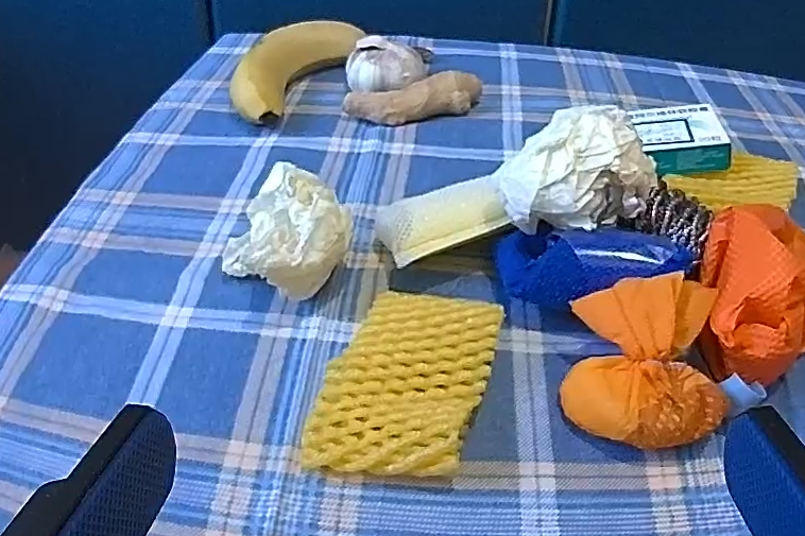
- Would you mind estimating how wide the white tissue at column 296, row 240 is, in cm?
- About 4.5 cm.
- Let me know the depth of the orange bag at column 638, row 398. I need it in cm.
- About 22.4 cm.
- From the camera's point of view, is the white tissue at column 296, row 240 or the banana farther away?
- The banana.
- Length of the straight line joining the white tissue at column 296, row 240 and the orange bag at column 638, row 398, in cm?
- About 14.6 cm.
